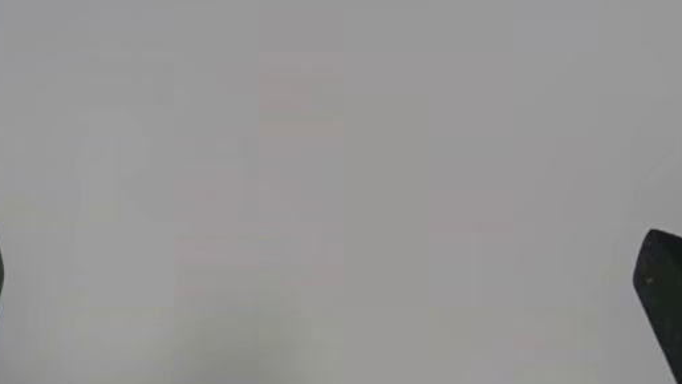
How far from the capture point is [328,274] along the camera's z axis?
10.96 inches

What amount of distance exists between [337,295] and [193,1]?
0.13 meters

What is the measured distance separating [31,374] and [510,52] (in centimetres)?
19.9

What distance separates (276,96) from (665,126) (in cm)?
13.3

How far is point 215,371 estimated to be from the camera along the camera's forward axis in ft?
0.86

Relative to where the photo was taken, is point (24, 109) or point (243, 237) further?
point (24, 109)

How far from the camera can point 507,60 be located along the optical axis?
316mm

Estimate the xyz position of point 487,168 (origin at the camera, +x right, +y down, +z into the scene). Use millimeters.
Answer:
(48, -7, 296)

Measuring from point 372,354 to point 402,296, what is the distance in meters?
0.02

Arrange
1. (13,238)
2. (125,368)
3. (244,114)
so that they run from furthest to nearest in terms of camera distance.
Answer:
(244,114) > (13,238) > (125,368)

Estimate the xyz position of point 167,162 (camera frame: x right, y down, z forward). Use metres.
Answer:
(-0.061, -0.010, 0.298)

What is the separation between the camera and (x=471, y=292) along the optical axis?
0.904 feet

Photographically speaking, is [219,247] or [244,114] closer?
[219,247]

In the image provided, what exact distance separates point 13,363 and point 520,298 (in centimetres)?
16.3

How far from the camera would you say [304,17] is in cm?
32.6

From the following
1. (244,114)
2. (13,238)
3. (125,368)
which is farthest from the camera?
(244,114)

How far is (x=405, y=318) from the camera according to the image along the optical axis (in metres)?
0.27

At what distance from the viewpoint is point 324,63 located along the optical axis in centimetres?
31.7

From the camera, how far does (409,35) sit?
0.32 m

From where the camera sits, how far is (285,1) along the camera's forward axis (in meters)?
0.33

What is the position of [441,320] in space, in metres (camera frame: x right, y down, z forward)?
(0.031, 0.041, 0.271)

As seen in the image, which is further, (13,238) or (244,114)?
(244,114)
